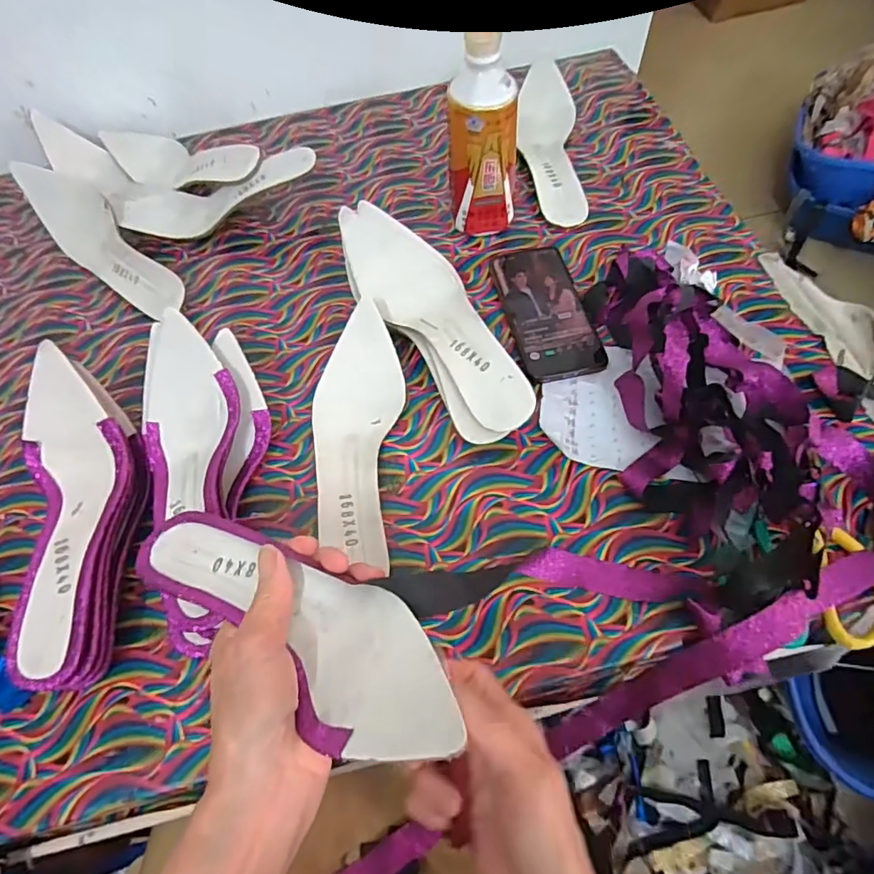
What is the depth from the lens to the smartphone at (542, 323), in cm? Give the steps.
Edges: (527, 248), (572, 377)
Physical span parallel to the image plane ~ 13.5 cm
Span in pixels = sqrt((572 - 527)**2 + (377 - 248)**2) = 137 px
Focal length ~ 530 px
Distance from the camera = focal length * physical span / span in pixels = 530 * 13.5 / 137 = 52.2 cm
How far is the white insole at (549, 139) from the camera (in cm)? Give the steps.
Edges: (537, 61), (558, 227)
Physical span parallel to the image plane ~ 19.7 cm
Span in pixels = sqrt((558 - 537)**2 + (227 - 61)**2) = 167 px
Distance from the camera = focal length * physical span / span in pixels = 530 * 19.7 / 167 = 62.5 cm
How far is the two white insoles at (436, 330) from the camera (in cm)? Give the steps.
Edges: (345, 207), (517, 430)
Physical span parallel to the image plane ~ 25.6 cm
Span in pixels = sqrt((517 - 345)**2 + (430 - 207)**2) = 282 px
Distance from the camera = focal length * physical span / span in pixels = 530 * 25.6 / 282 = 48.1 cm
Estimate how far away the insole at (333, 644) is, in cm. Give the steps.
Edges: (189, 512), (436, 761)
Physical span parallel to the image plane ~ 19.5 cm
Span in pixels = sqrt((436 - 189)**2 + (761 - 512)**2) = 351 px
Distance from the camera = focal length * physical span / span in pixels = 530 * 19.5 / 351 = 29.4 cm
